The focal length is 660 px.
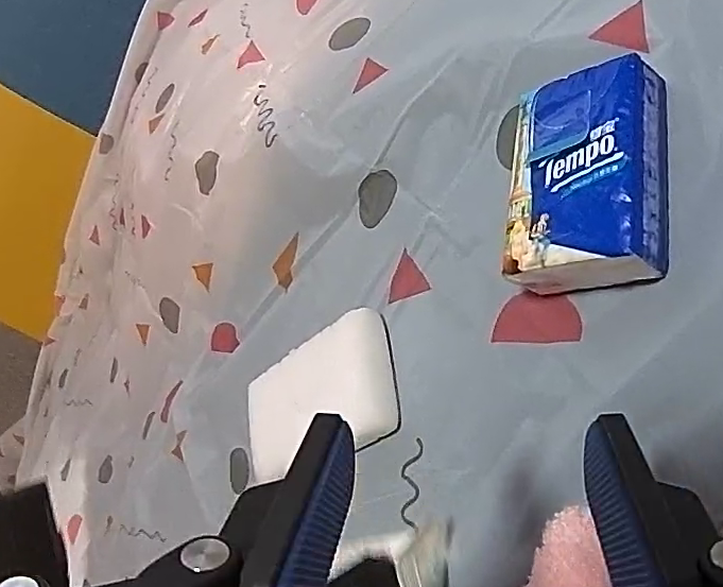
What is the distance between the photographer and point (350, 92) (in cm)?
37.1

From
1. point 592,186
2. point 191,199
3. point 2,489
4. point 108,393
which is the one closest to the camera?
point 592,186

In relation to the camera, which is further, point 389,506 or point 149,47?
point 149,47

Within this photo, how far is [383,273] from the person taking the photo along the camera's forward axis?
0.314 meters

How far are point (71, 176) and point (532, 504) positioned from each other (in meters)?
0.889

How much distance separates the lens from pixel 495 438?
0.754 feet

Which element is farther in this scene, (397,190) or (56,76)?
(56,76)

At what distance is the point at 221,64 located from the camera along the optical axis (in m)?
0.493

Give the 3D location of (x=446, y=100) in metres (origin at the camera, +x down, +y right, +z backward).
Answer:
(-0.095, 0.040, -0.309)

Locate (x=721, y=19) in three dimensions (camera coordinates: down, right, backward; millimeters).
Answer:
(-97, 125, -190)

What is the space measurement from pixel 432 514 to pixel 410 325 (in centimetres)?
8.4

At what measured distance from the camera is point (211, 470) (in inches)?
16.20

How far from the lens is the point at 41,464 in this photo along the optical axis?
76.9cm

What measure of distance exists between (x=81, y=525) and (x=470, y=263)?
23.04 inches

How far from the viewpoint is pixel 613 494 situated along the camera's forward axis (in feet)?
0.309

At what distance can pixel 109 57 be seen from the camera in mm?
825

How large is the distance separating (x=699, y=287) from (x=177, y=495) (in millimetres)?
388

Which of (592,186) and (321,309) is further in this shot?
(321,309)

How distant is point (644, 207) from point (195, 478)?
352mm

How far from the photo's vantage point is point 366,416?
27.1 cm

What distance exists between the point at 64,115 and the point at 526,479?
871 mm

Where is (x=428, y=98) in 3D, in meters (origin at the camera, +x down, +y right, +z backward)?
(-0.099, 0.033, -0.320)

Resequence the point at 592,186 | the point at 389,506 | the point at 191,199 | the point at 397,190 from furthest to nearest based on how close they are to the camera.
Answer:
1. the point at 191,199
2. the point at 397,190
3. the point at 389,506
4. the point at 592,186
